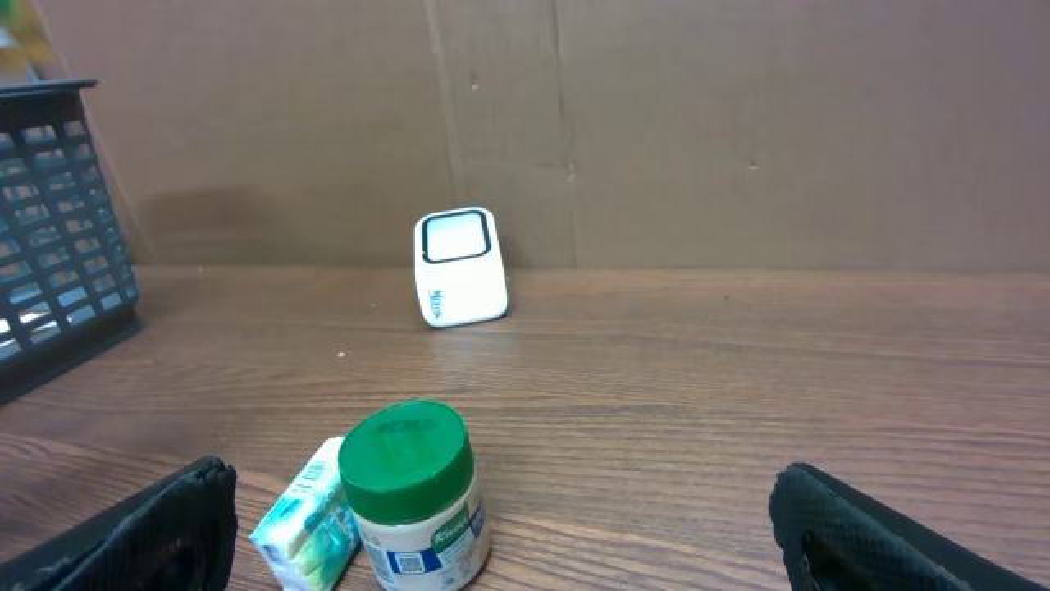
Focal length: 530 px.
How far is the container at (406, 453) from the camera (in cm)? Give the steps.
Actual size: about 6.1 cm
Edges: (354, 515), (478, 484)
Size in pixels = sqrt((478 - 354)^2 + (515 - 484)^2) = 128 px
Depth = focal length * actual size / size in pixels = 530 * 6.1 / 128 = 25.3 cm
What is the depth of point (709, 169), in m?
0.559
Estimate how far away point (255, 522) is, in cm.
34.2
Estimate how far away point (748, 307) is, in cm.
51.4
